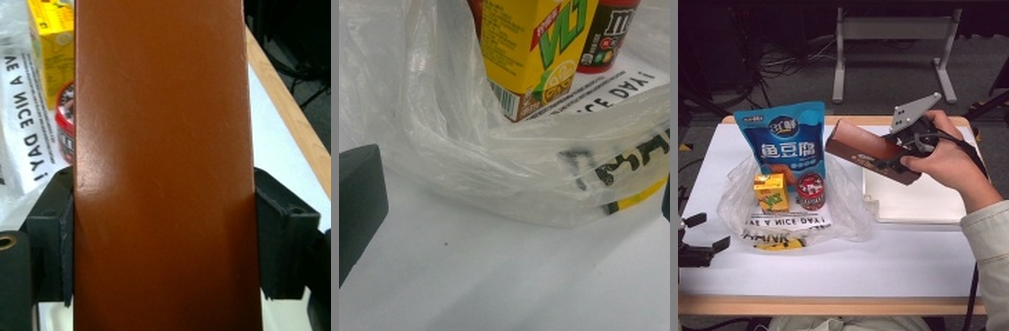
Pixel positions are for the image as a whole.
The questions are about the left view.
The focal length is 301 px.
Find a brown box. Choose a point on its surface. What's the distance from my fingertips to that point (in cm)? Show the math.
Where the fingertips would meet: at (155, 183), depth: about 11.2 cm
Brown box: at (160, 159), depth: about 8.1 cm
Forward = object depth - fingertip depth = 8.1 - 11.2 = -3.1 cm
Right of the fingertips: about -0.1 cm
Down from the fingertips: about -0.8 cm
Straight-line distance = sqrt(forward^2 + right^2 + down^2) = sqrt((-3.1)^2 + (-0.1)^2 + (-0.8)^2) = 3.2 cm
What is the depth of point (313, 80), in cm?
151.1
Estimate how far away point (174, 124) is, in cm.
8.2
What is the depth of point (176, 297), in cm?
7.8
